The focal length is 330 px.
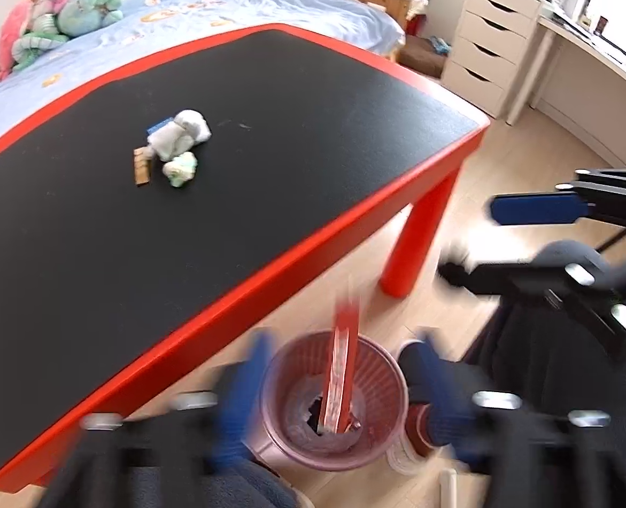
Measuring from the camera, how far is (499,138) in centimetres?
124.7

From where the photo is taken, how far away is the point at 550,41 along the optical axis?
3.042 ft

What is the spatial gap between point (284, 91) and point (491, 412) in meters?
0.405

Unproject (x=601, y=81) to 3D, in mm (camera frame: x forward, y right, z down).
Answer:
(1121, 1591, -998)

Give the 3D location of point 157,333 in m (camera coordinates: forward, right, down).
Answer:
(0.194, -0.103, 0.051)

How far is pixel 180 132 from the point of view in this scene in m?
0.269

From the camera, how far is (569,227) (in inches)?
37.36

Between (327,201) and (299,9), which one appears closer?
(327,201)

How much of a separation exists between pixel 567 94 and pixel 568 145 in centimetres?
36.1

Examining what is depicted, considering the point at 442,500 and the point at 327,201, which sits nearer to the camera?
the point at 327,201

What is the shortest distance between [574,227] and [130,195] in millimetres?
1338

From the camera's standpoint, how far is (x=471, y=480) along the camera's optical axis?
50.1cm

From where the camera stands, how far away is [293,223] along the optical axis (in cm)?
25.3

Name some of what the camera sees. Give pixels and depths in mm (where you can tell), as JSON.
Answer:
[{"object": "red-edged table", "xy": [285, 237], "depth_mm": 245}, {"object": "smaller greenish wad", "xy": [180, 169], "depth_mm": 260}, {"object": "pink bin", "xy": [383, 445], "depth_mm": 387}, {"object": "red box", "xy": [345, 365]}]

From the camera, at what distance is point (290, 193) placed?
272 millimetres

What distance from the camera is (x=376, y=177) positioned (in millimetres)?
290

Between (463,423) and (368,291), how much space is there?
69.6 centimetres

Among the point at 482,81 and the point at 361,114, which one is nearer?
the point at 361,114
